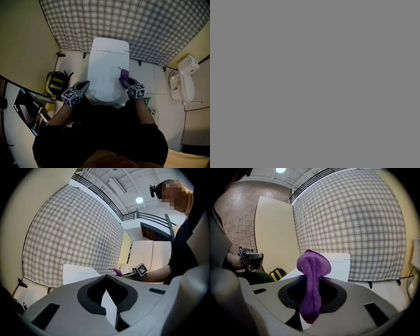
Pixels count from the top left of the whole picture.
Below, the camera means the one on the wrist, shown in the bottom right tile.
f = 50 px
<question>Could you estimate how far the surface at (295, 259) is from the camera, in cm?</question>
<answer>About 112.0 cm</answer>
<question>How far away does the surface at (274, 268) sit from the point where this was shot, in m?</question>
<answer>About 0.731 m</answer>
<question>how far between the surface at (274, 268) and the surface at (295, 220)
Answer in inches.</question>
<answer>About 44.9 in</answer>
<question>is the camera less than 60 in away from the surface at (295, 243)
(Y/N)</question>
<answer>Y</answer>
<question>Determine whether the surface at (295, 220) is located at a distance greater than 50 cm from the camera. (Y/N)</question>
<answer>Y</answer>
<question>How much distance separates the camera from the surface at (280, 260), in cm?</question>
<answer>About 85.3 cm</answer>
